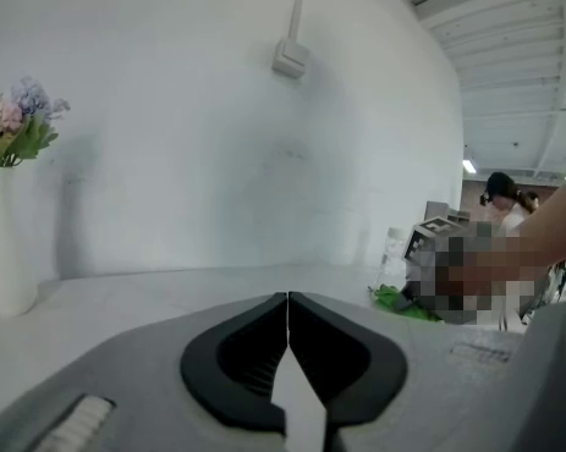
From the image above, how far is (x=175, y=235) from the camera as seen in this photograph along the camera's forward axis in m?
0.390

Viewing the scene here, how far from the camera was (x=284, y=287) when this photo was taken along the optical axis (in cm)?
40.9

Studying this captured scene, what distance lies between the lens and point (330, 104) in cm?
49.3

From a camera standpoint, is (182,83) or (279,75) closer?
(182,83)

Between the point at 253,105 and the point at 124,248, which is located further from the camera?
the point at 253,105

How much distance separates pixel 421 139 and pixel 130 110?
1.216 meters

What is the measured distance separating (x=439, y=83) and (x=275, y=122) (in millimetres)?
1469

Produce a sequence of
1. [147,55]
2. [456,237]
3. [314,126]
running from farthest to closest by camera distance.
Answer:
[314,126] > [147,55] > [456,237]

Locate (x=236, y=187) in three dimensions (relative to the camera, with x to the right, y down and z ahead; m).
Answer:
(-0.112, -0.091, 0.430)

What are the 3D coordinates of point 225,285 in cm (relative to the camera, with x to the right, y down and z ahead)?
(-12.1, 12.7, 38.2)

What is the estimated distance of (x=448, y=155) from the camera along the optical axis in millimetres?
1035

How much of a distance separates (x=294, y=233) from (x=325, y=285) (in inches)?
6.63

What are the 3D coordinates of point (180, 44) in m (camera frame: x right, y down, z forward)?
(-0.247, -0.413, 0.276)

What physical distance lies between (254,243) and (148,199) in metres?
0.274

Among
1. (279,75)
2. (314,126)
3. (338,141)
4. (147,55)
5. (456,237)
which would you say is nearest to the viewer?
(456,237)

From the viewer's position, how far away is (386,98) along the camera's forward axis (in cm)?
60.8

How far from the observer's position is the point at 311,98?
0.460 meters

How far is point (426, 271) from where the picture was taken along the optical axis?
0.766 feet

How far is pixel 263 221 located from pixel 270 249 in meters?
0.083

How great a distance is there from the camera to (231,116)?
0.382m

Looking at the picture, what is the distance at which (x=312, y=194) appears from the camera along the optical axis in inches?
21.01

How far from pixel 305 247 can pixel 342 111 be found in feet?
1.509
